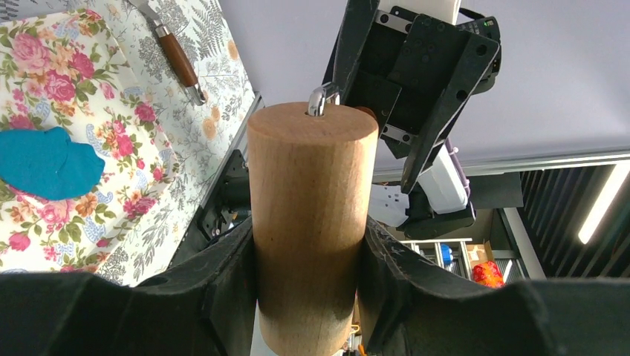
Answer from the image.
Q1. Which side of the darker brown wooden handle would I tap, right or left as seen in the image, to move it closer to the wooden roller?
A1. Left.

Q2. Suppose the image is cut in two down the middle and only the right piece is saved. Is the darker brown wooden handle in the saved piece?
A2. No.

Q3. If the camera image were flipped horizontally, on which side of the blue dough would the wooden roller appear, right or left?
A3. Left.

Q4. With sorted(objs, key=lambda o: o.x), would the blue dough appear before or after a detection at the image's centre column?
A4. Before.

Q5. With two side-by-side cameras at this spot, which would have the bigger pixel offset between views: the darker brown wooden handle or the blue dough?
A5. The blue dough.

